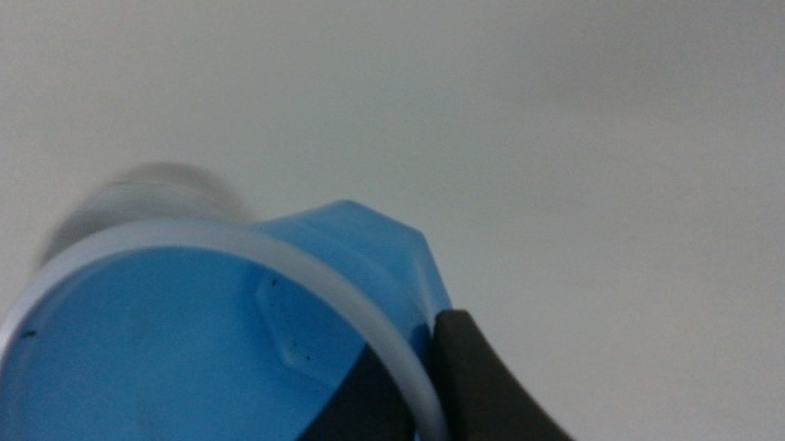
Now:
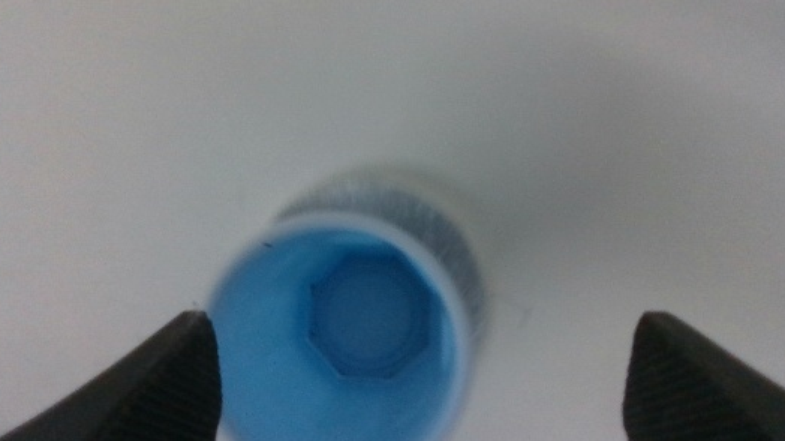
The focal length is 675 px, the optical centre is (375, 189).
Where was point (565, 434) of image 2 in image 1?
hidden
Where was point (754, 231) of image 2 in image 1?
[456, 144]
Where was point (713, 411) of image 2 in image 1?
on the gripper
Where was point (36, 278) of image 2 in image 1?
out of view
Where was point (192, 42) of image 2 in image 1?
out of view
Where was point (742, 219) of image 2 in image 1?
[443, 136]
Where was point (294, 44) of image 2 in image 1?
[32, 74]
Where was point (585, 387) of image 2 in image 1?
hidden
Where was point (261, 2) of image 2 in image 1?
out of view
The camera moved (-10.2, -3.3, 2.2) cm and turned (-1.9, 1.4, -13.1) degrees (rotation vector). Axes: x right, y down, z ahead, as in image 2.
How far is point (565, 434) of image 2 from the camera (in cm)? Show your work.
Same point in image 1: hidden, so can't triangulate
Estimated depth: about 23.9 cm
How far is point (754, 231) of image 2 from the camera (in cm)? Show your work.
Same point in image 1: (456, 144)
Lens distortion: small
Without the rotation = (456, 144) rotated by (1.9, -1.4, 13.1) degrees = (450, 139)
Disparity in x = 450 - 754 = -304 px
Pixels from centre = 450 - 375 = 75 px
Depth = (focal length * move right - pixels from centre * move ahead) / disparity = (675 * (-10.2) - 75 * 2.2) / (-304) = (-6885 - 165) / (-304) = -7050 / (-304) = 23.2 cm
